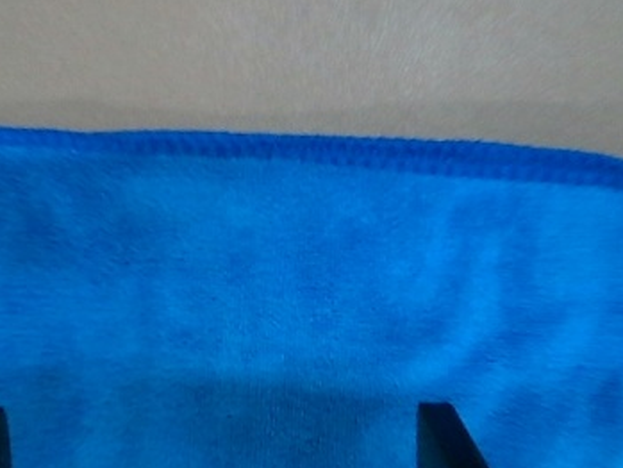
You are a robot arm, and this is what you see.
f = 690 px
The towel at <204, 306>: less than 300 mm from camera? yep
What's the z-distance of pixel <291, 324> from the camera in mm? 181
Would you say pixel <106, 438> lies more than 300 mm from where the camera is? nope
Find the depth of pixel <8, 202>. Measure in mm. 172
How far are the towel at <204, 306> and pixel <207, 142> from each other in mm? 42
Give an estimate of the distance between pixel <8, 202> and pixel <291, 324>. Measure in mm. 79
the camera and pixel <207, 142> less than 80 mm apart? nope
